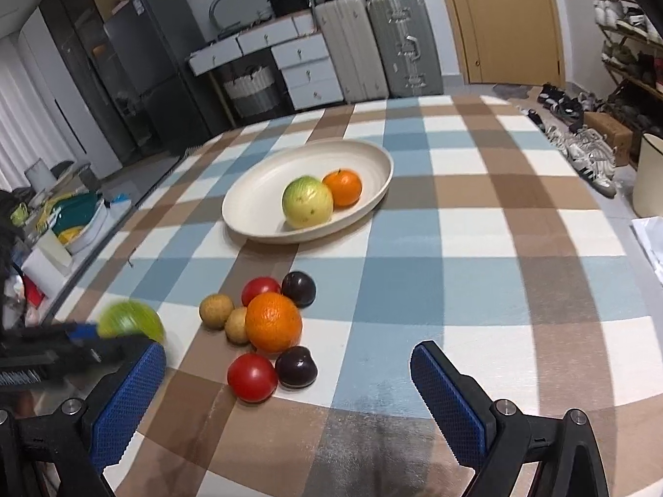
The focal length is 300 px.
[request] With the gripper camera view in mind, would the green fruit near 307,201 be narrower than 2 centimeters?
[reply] no
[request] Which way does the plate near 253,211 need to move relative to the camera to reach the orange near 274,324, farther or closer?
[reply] closer
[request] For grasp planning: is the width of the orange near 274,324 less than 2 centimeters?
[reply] no
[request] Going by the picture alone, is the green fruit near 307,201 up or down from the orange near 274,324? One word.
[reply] up
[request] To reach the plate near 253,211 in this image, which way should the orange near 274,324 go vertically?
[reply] up
